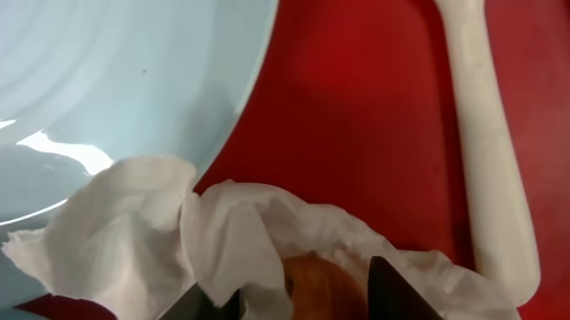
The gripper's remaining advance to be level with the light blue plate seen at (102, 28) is 2.9cm.
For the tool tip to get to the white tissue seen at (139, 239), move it 3.6cm to the left, 1.6cm up and 0.6cm back.
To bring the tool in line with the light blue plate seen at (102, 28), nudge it left.
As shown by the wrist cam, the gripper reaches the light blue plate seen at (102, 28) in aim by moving up.
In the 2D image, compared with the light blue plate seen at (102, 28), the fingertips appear lower.
